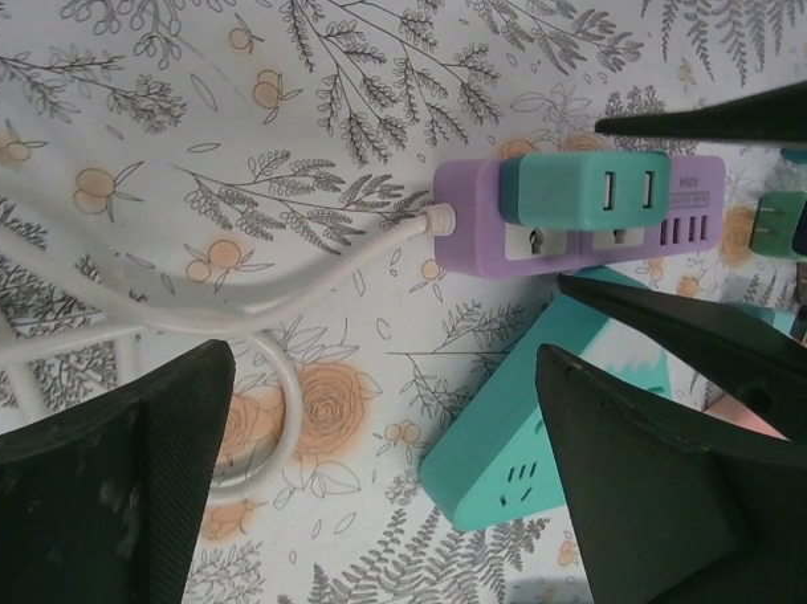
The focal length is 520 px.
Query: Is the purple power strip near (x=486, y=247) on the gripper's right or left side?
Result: Right.
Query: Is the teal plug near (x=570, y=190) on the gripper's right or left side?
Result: Right.
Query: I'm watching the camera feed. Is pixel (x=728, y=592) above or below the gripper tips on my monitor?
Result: Below.
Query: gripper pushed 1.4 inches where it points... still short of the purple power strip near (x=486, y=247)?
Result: Yes.
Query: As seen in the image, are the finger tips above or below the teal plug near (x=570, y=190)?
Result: Below.
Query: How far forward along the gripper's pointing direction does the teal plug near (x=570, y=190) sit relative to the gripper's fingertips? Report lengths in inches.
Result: 2.1 inches.
